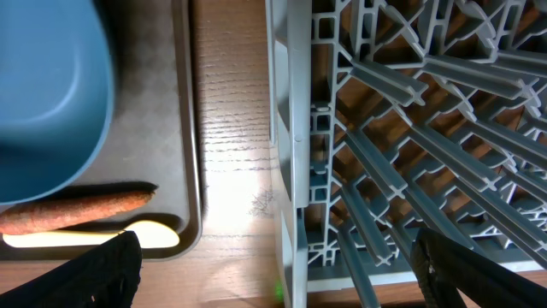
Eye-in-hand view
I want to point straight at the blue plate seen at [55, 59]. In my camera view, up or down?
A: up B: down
A
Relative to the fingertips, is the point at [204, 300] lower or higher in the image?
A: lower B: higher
A
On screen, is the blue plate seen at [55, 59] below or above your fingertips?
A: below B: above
B
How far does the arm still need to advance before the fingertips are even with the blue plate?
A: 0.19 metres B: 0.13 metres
B
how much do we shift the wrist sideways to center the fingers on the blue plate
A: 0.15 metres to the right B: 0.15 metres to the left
B
